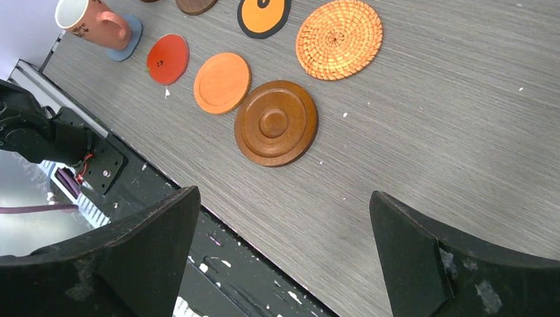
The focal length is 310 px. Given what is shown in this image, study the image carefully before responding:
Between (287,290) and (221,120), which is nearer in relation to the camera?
(287,290)

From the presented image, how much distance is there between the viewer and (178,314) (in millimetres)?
394

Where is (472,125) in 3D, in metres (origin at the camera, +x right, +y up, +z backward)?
(0.194, 0.033, -0.307)

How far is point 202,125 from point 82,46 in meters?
0.341

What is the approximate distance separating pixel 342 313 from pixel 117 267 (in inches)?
11.60

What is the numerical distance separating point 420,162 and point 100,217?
45.7 centimetres

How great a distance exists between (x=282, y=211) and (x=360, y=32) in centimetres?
23.1

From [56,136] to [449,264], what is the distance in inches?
20.61

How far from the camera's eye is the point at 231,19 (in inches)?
18.03

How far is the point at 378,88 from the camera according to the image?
0.352m

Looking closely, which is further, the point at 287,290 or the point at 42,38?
the point at 42,38

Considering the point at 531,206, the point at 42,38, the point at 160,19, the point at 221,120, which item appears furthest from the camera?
the point at 42,38

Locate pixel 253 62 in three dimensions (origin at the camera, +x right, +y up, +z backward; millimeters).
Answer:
(-36, 131, -428)

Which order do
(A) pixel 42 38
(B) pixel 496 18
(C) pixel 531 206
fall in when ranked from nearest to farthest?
(C) pixel 531 206 < (B) pixel 496 18 < (A) pixel 42 38

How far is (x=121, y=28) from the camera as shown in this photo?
1.641ft

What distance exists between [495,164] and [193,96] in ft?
1.260

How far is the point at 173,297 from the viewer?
0.120 metres

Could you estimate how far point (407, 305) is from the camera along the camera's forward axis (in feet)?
0.333

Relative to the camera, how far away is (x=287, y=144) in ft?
1.224

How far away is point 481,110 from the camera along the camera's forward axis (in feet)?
1.005

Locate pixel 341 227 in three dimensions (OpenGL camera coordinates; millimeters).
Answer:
(67, -75, -338)

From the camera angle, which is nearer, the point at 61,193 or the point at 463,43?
the point at 463,43

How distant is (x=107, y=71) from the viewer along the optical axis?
54.6 cm
